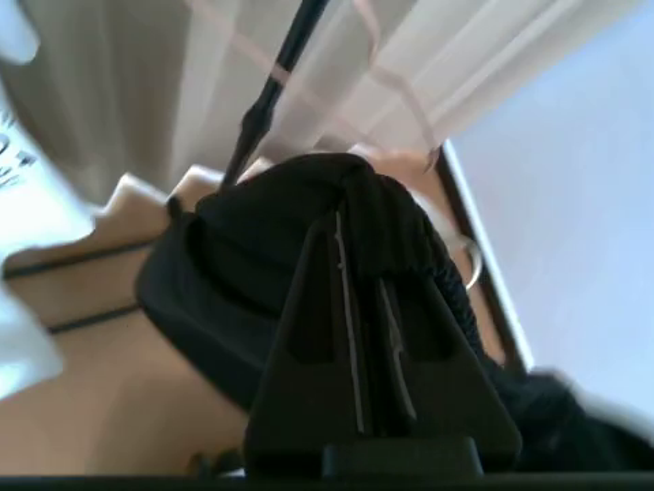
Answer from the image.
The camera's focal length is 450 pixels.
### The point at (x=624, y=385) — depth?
48.6in

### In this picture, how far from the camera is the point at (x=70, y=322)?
43.9in

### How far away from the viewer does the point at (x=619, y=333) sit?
47.8in

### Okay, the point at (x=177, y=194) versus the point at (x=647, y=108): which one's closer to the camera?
the point at (x=647, y=108)

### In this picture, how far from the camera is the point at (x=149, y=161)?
43.1in

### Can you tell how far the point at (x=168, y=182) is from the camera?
46.5in

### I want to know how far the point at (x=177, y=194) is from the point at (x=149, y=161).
8.5in

